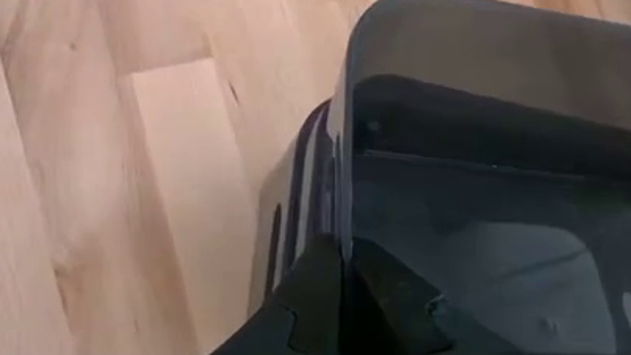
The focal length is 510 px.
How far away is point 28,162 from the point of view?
0.21 meters

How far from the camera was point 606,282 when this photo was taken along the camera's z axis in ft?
0.79

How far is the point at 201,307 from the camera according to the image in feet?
0.76

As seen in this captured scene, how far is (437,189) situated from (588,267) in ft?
0.28

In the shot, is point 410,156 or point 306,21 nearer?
point 410,156

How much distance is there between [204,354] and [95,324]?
1.95 inches

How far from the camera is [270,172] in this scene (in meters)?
0.25

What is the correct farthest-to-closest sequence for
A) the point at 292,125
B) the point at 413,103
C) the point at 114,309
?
the point at 292,125 > the point at 114,309 > the point at 413,103

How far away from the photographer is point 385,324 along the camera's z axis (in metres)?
0.07

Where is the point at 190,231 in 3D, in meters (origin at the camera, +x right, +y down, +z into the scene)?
(-0.058, 0.025, 0.233)

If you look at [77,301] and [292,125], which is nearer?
[77,301]

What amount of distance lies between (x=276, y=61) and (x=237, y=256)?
100 millimetres

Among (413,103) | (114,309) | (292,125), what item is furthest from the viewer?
(292,125)

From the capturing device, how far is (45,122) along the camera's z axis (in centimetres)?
21.8

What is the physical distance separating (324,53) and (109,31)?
108 mm

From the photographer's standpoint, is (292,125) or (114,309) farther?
(292,125)

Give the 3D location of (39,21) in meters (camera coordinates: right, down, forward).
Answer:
(-0.126, -0.071, 0.222)

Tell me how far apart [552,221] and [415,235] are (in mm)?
70

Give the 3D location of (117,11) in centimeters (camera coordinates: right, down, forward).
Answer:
(-9.4, -7.9, 23.4)

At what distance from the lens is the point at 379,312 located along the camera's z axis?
73mm

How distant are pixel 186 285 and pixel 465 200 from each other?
0.432 ft

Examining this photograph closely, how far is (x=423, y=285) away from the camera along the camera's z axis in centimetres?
8.0

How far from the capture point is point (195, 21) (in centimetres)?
24.6
